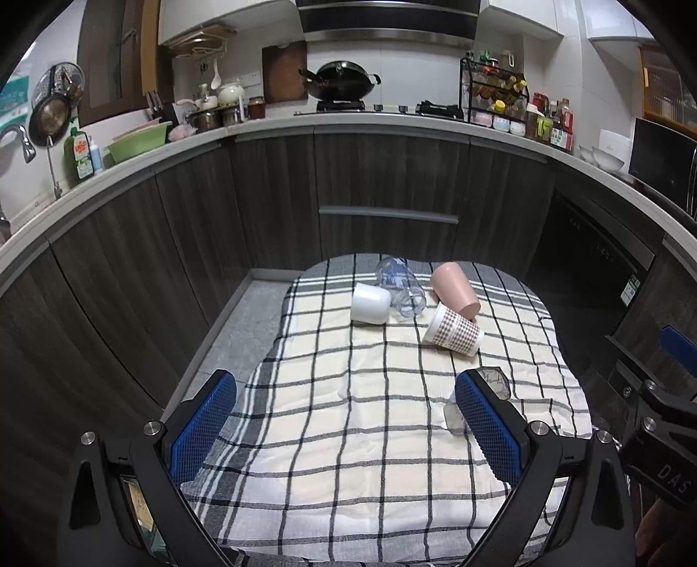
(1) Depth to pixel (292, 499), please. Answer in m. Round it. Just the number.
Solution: 0.25
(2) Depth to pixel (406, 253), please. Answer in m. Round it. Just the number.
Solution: 1.17
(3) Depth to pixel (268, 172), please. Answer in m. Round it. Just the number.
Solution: 1.01
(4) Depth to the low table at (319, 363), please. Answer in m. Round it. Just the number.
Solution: 0.42
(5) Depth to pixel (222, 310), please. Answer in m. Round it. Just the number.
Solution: 1.11
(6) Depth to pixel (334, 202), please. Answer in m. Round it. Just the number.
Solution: 1.07
